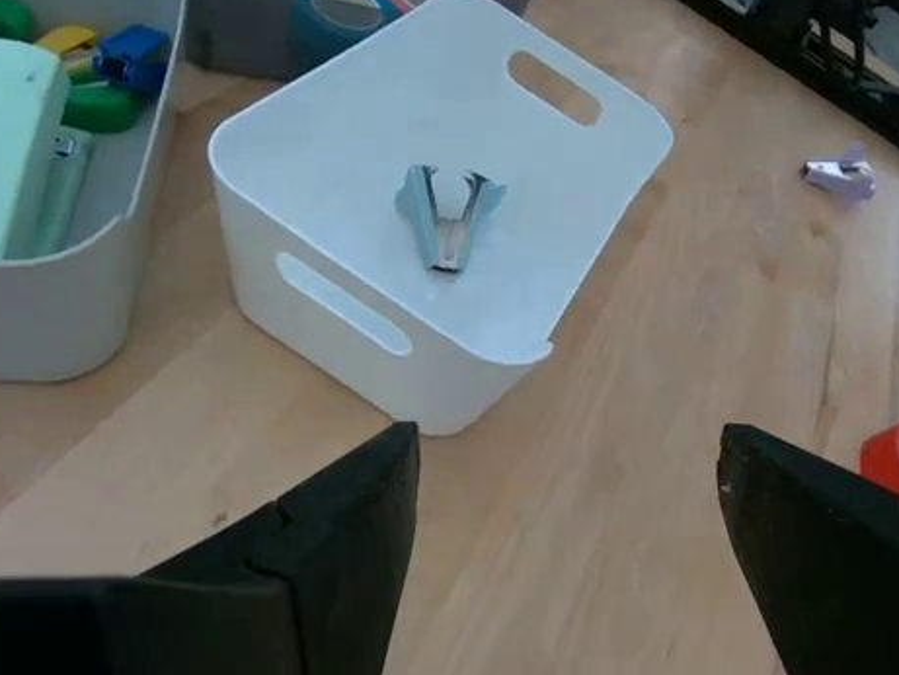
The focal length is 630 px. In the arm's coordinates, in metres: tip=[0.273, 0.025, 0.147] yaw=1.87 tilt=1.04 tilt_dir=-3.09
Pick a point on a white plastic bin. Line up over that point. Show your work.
White plastic bin: pixel (30, 324)
Spot straight below the gripper: (372, 628)
Error right in the image ≈ -0.125 m
Error up in the image ≈ 0.068 m
Image right, in the arm's axes = (cos(yaw), sin(yaw)) = (cos(1.87), sin(1.87)) = (-0.295, 0.956)
Image up, in the arm's axes = (-sin(yaw), cos(yaw)) = (-0.956, -0.295)
Move = error right × image right + error up × image up = -0.125 × (-0.295, 0.956) + 0.068 × (-0.956, -0.295) = (-0.028, -0.140) m
New position = tip + move = (0.273, 0.025) + (-0.028, -0.140) = (0.245, -0.115) m
Distance to move = √((-0.028)² + (-0.140)²) = 0.143 m
Lined up before the move (within 0.02 m)? 0.143 ≥ 0.02, so no
